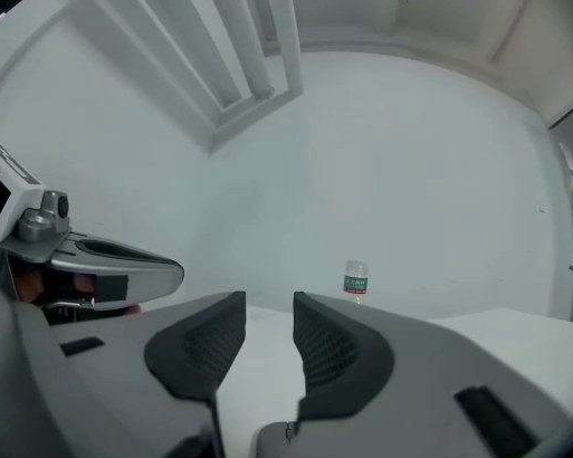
[request] How much distance separates the camera from point (393, 192)?
A) 139.1 cm
B) 70.1 cm
[reply] B)
[request] What's the range from the camera to the green label at (354, 278)?
A) 18.6 cm
B) 28.2 cm
[reply] B)
[request] please estimate depth for point (407, 140)
A) 44.9 cm
B) 71.3 cm
[reply] B)
[request] Point (410, 249): more than 30 cm from the lens or not?
A) No
B) Yes
[reply] B)
[request] In this picture, how far from the camera is point (372, 104)?
A) 76.9 cm
B) 49.9 cm
C) 182.1 cm
D) 118.3 cm
[reply] A)
[request] Could you work out the distance between point (410, 249) and the green label at (354, 278)?
A) 35.4 cm
B) 56.7 cm
[reply] B)
